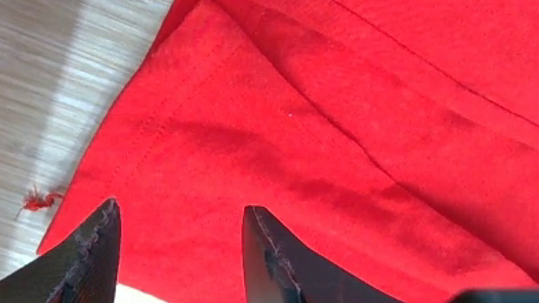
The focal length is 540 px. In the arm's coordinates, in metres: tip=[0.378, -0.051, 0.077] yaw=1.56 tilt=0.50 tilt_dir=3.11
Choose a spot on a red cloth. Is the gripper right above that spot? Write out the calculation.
Red cloth: pixel (390, 62)
Going straight down, the gripper lands at: (184, 139)
Offset right in the picture ≈ 0.074 m
Offset up in the picture ≈ 0.030 m
Picture right, in the arm's axes = (cos(yaw), sin(yaw)) = (cos(1.56), sin(1.56)) = (0.011, 1.000)
Picture up, in the arm's axes = (-sin(yaw), cos(yaw)) = (-1.000, 0.011)
Move = offset right × picture right + offset up × picture up = 0.074 × (0.011, 1.000) + 0.030 × (-1.000, 0.011) = (-0.029, 0.074) m
Target = tip + move = (0.378, -0.051) + (-0.029, 0.074) = (0.349, 0.023) m
Length of the move = √((-0.029)² + 0.074²) = 0.079 m
Lined up (within 0.02 m)? 0.079 ≥ 0.02, so no
